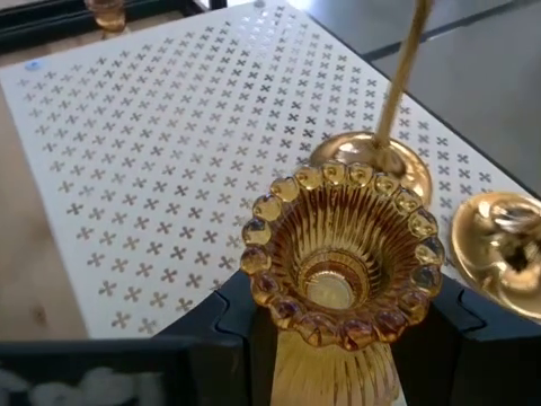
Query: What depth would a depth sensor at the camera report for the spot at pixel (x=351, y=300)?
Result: 0.100 meters
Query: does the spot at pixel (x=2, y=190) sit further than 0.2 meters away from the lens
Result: yes
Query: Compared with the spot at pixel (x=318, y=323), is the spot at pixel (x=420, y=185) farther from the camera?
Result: yes
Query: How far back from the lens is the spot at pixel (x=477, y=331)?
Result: 0.058 meters
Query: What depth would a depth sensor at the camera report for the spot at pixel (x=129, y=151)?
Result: 0.208 meters
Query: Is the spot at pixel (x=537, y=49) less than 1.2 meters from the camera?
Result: no
